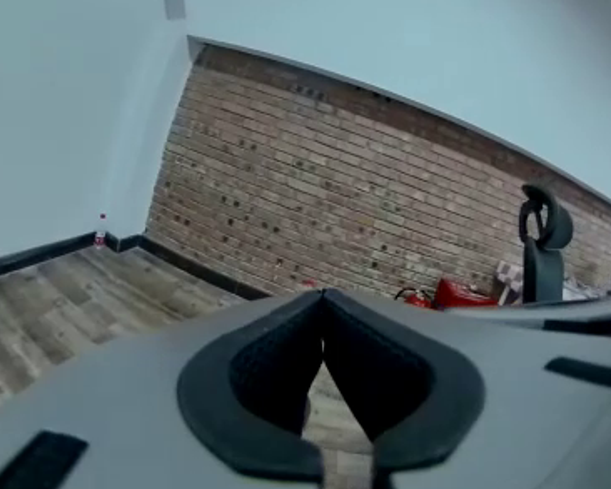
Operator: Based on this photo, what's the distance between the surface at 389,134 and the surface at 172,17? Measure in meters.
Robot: 1.396
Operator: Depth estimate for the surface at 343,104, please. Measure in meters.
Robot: 1.186
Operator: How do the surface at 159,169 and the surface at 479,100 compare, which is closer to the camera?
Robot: surface at 479,100
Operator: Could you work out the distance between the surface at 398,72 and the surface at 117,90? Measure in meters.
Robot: 1.444
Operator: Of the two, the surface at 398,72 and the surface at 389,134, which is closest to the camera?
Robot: surface at 398,72
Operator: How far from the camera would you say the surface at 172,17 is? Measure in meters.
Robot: 0.931
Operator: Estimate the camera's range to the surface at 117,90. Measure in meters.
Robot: 0.958
